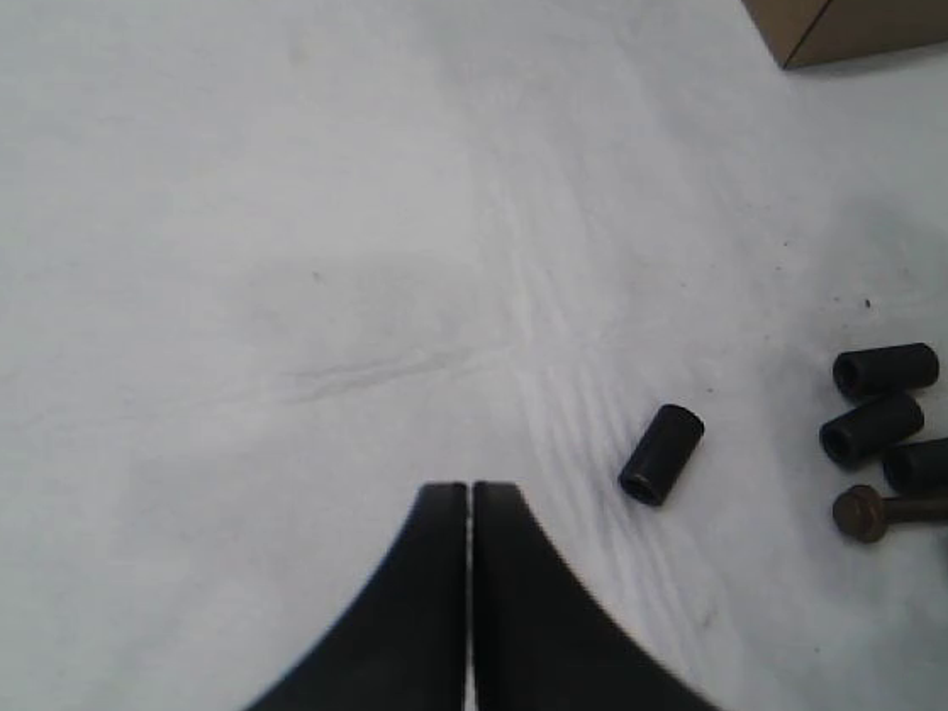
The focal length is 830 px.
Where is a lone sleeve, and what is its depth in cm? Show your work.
Location: (662, 453)
Opposite edges: (636, 497), (688, 410)
Span in the image = √((688 - 636)² + (497 - 410)²) = 101 px
Real span ≈ 3.6 cm
Depth = focal length · real span / span in the image = 830 · 3.6 / 101 = 29.6 cm
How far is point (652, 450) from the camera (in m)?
0.293
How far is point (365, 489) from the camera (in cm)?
28.8
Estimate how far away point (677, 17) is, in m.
0.403
